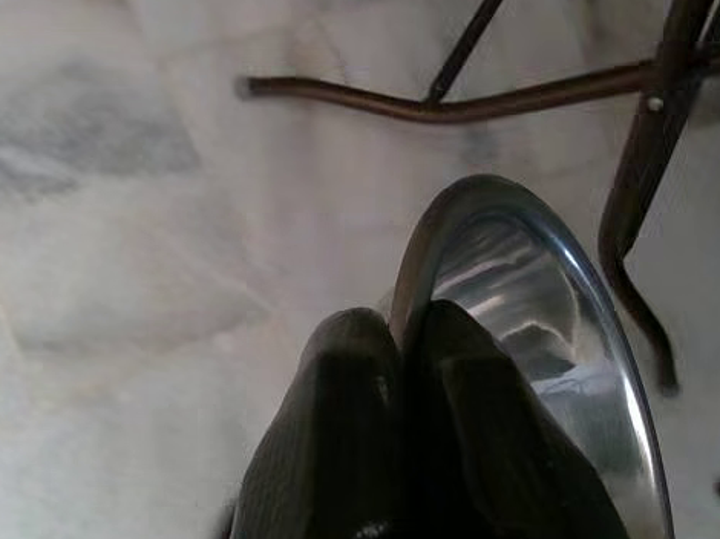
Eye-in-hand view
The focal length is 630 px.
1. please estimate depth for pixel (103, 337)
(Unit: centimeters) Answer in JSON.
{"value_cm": 63.5}
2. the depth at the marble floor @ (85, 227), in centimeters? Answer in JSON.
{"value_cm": 65.8}
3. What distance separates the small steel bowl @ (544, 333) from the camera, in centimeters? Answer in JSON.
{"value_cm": 17.5}
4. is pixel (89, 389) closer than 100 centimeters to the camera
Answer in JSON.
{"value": true}
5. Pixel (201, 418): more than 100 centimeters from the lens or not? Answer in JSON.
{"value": false}
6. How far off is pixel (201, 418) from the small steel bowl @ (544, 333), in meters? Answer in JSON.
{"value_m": 0.528}
